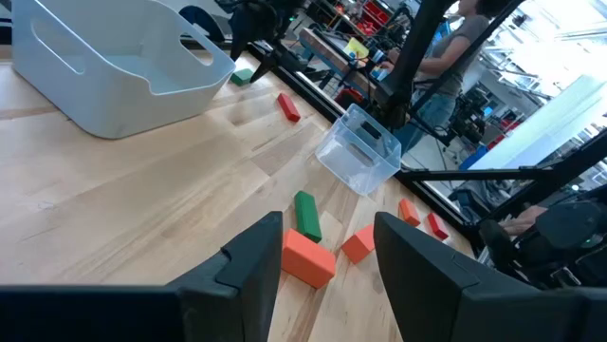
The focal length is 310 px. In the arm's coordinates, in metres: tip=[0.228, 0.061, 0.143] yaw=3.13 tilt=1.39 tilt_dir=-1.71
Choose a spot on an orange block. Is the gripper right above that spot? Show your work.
Orange block: pixel (308, 261)
Going straight down, the gripper lands: below the picture
Gap right in the picture ~ 0.088 m
Gap up in the picture ~ 0.129 m
Picture right, in the arm's axes = (cos(yaw), sin(yaw)) = (cos(3.13), sin(3.13)) = (-1.000, 0.012)
Picture up, in the arm's axes = (-sin(yaw), cos(yaw)) = (-0.012, -1.000)
Move = gap right * picture right + gap up * picture up = 0.088 * (-1.000, 0.012) + 0.129 * (-0.012, -1.000) = (-0.090, -0.128) m
New position = tip + move = (0.228, 0.061) + (-0.090, -0.128) = (0.138, -0.067) m
Distance to move = sqrt((-0.090)**2 + (-0.128)**2) = 0.156 m
Lined up (within 0.02 m)? 0.156 >= 0.02, so no
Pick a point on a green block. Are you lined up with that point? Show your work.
Green block: pixel (308, 224)
Going straight down, the gripper lands: below the picture
Gap right in the picture ~ 0.095 m
Gap up in the picture ~ 0.198 m
Picture right, in the arm's axes = (cos(yaw), sin(yaw)) = (cos(3.13), sin(3.13)) = (-1.000, 0.012)
Picture up, in the arm's axes = (-sin(yaw), cos(yaw)) = (-0.012, -1.000)
Move = gap right * picture right + gap up * picture up = 0.095 * (-1.000, 0.012) + 0.198 * (-0.012, -1.000) = (-0.097, -0.197) m
New position = tip + move = (0.228, 0.061) + (-0.097, -0.197) = (0.131, -0.136) m
Distance to move = sqrt((-0.097)**2 + (-0.197)**2) = 0.220 m
Lined up (within 0.02 m)? 0.220 >= 0.02, so no
